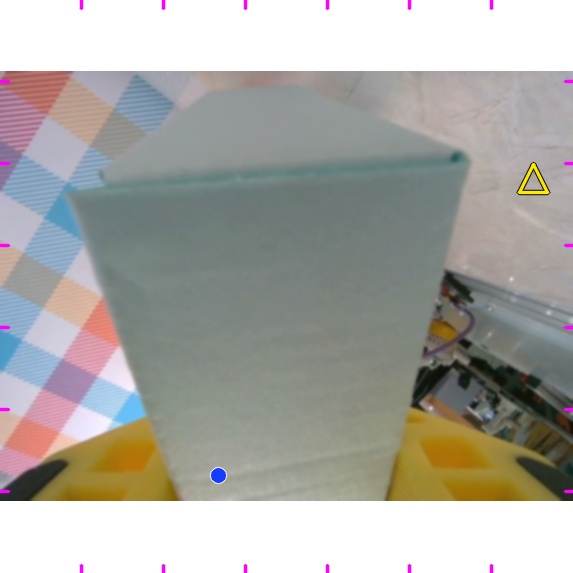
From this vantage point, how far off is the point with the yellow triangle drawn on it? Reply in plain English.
The point with the yellow triangle drawn on it sits about 17.0 cm away.
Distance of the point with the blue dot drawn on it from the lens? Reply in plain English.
Approximately 6.2 cm.
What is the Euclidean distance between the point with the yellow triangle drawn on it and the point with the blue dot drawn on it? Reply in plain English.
Somewhere around 19.3 cm.
